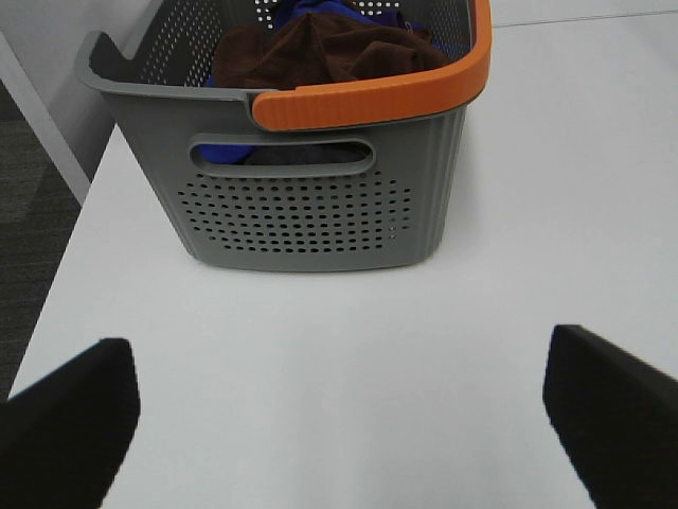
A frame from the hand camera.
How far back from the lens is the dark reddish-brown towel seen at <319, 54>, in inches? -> approx. 18.6 in
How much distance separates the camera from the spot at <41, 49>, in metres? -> approx. 0.529 m
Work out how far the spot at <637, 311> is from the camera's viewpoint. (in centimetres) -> approx. 40.3 cm
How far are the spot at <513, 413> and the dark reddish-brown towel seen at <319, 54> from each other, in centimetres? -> approx. 33.4 cm
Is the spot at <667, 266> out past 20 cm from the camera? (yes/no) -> yes
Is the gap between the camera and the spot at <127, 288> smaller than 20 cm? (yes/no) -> no
